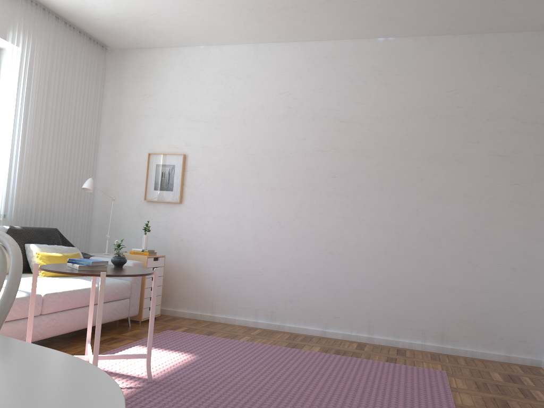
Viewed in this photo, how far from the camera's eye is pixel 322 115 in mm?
4666

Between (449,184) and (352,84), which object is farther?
(352,84)

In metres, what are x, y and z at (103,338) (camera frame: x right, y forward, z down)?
(-1.36, 3.82, 1.02)

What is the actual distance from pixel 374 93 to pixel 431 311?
2112 millimetres

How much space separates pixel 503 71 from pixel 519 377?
2601 mm

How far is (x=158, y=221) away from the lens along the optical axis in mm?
5107

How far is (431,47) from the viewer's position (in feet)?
14.5

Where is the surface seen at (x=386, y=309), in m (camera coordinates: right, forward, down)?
(1.06, 4.37, 0.90)

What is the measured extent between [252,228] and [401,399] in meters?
2.39

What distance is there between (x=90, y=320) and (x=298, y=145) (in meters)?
2.61

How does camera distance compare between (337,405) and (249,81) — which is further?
(249,81)

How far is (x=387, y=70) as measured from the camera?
451 cm

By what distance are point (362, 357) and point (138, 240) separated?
2.71m

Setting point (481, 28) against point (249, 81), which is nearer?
point (481, 28)

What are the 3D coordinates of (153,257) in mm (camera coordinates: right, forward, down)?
(-1206, 4806, 466)

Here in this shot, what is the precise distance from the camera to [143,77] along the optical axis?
208 inches

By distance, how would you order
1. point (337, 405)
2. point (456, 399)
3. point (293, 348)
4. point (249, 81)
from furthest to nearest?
1. point (249, 81)
2. point (293, 348)
3. point (456, 399)
4. point (337, 405)

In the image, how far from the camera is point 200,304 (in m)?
4.90

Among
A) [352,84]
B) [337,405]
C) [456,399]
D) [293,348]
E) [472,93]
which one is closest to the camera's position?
[337,405]

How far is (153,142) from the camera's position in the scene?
5.19 metres

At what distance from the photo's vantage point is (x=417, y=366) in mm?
3695

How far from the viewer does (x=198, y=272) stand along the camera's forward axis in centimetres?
493

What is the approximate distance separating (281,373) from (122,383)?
3.42 feet
